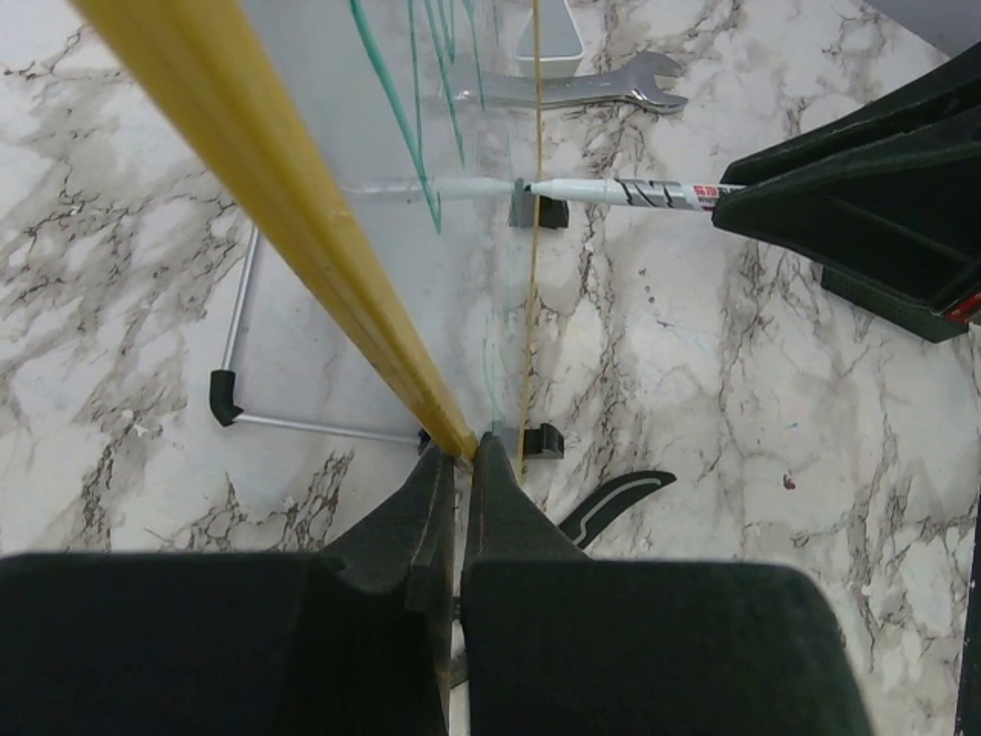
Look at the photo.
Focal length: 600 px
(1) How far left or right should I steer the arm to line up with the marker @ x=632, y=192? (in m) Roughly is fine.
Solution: 0.06m right or so.
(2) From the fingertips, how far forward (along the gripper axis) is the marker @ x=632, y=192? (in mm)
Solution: That'd be 116mm.
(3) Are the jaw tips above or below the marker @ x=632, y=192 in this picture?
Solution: In the picture, the jaw tips are below the marker @ x=632, y=192.
